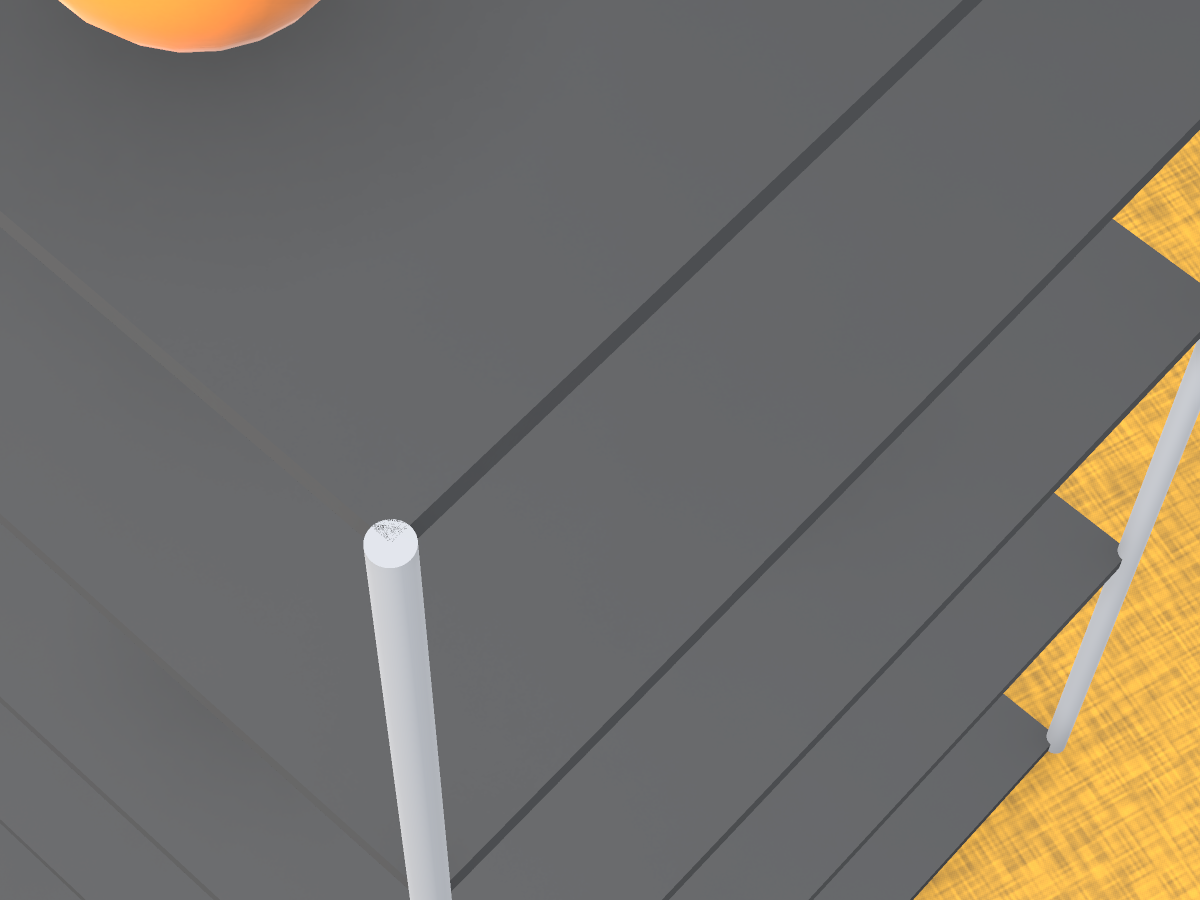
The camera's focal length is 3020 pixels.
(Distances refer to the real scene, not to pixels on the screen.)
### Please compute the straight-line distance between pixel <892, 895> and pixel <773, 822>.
Straight line: 0.173 m.

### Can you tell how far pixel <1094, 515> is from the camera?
Around 1.181 m.

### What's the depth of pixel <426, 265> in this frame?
0.470 m or so.

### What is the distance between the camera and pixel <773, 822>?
Depth: 0.941 m.

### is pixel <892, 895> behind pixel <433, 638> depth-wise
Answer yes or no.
Yes

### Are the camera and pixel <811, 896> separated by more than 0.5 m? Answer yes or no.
Yes

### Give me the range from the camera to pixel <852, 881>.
Looks like 1.102 m.

